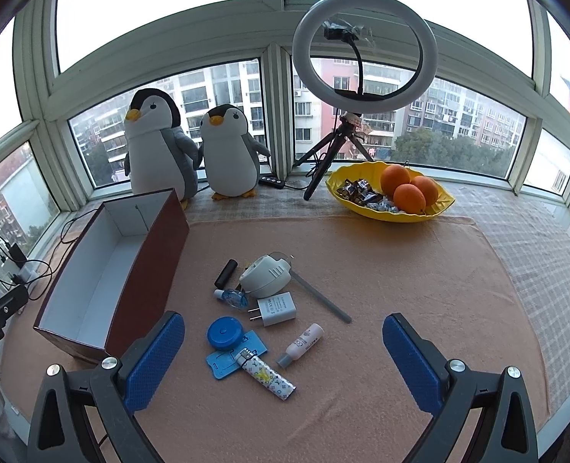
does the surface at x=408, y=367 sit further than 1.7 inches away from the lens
yep
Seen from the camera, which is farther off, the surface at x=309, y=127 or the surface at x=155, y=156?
the surface at x=309, y=127
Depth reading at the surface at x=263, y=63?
16.4 inches
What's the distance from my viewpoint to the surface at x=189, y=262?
15.7 inches
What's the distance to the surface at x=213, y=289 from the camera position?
13.9 inches
